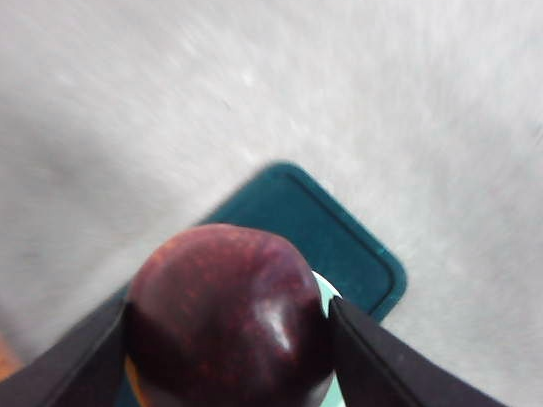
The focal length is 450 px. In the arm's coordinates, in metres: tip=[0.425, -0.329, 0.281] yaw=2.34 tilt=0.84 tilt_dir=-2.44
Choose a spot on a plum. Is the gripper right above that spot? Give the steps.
Plum: at (227, 332)
Spot straight below the gripper: (234, 310)
Error right in the picture ≈ -0.003 m
Error up in the picture ≈ -0.010 m
Picture right, in the arm's axes = (cos(yaw), sin(yaw)) = (cos(2.34), sin(2.34)) = (-0.696, 0.718)
Picture up, in the arm's axes = (-sin(yaw), cos(yaw)) = (-0.718, -0.696)
Move = error right × picture right + error up × picture up = -0.003 × (-0.696, 0.718) + (-0.010) × (-0.718, -0.696) = (0.009, 0.005) m
New position = tip + move = (0.425, -0.329) + (0.009, 0.005) = (0.434, -0.324) m
Distance to move = √(0.009² + 0.005²) = 0.010 m
Lined up (within 0.02 m)? 0.010 < 0.02, so yes
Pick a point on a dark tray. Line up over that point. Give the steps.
Dark tray: at (303, 211)
Spot straight below the gripper: (234, 310)
Error right in the picture ≈ 0.082 m
Error up in the picture ≈ 0.151 m
Picture right, in the arm's axes = (cos(yaw), sin(yaw)) = (cos(2.34), sin(2.34)) = (-0.696, 0.718)
Picture up, in the arm's axes = (-sin(yaw), cos(yaw)) = (-0.718, -0.696)
Move = error right × picture right + error up × picture up = 0.082 × (-0.696, 0.718) + 0.151 × (-0.718, -0.696) = (-0.165, -0.046) m
New position = tip + move = (0.425, -0.329) + (-0.165, -0.046) = (0.260, -0.375) m
Distance to move = √((-0.165)² + (-0.046)²) = 0.171 m
Lined up before the move (within 0.02 m)? 0.171 ≥ 0.02, so no
